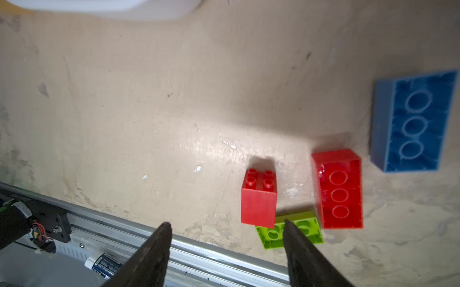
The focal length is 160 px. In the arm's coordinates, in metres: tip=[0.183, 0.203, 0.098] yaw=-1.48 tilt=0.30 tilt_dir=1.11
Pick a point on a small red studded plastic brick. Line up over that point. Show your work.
Small red studded plastic brick: at (259, 193)
Spot straight below the gripper: (245, 168)
Offset right in the picture ≈ 0.016 m
Offset up in the picture ≈ -0.009 m
Picture right, in the arm's axes = (cos(yaw), sin(yaw)) = (cos(-1.48), sin(-1.48)) = (0.091, -0.996)
Picture up, in the arm's axes = (-sin(yaw), cos(yaw)) = (0.996, 0.091)
Move = offset right × picture right + offset up × picture up = 0.016 × (0.091, -0.996) + (-0.009) × (0.996, 0.091) = (-0.008, -0.017) m
Target = tip + move = (0.183, 0.203) + (-0.008, -0.017) = (0.175, 0.186) m
Length of the move = √((-0.008)² + (-0.017)²) = 0.019 m
Already lined up (within 0.02 m)? 0.019 < 0.02, so yes
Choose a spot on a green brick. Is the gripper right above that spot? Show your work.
Green brick: at (304, 219)
Spot straight below the gripper: (245, 168)
Offset right in the picture ≈ 0.060 m
Offset up in the picture ≈ -0.042 m
Picture right, in the arm's axes = (cos(yaw), sin(yaw)) = (cos(-1.48), sin(-1.48)) = (0.091, -0.996)
Picture up, in the arm's axes = (-sin(yaw), cos(yaw)) = (0.996, 0.091)
Move = offset right × picture right + offset up × picture up = 0.060 × (0.091, -0.996) + (-0.042) × (0.996, 0.091) = (-0.036, -0.064) m
Target = tip + move = (0.183, 0.203) + (-0.036, -0.064) = (0.147, 0.139) m
Length of the move = √((-0.036)² + (-0.064)²) = 0.073 m
Lined up (within 0.02 m)? 0.073 ≥ 0.02, so no
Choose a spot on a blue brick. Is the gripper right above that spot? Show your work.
Blue brick: at (412, 101)
Spot straight below the gripper: (245, 168)
Offset right in the picture ≈ 0.113 m
Offset up in the picture ≈ 0.068 m
Picture right, in the arm's axes = (cos(yaw), sin(yaw)) = (cos(-1.48), sin(-1.48)) = (0.091, -0.996)
Picture up, in the arm's axes = (-sin(yaw), cos(yaw)) = (0.996, 0.091)
Move = offset right × picture right + offset up × picture up = 0.113 × (0.091, -0.996) + 0.068 × (0.996, 0.091) = (0.078, -0.106) m
Target = tip + move = (0.183, 0.203) + (0.078, -0.106) = (0.261, 0.097) m
Length of the move = √(0.078² + (-0.106)²) = 0.132 m
Lined up (within 0.02 m)? 0.132 ≥ 0.02, so no
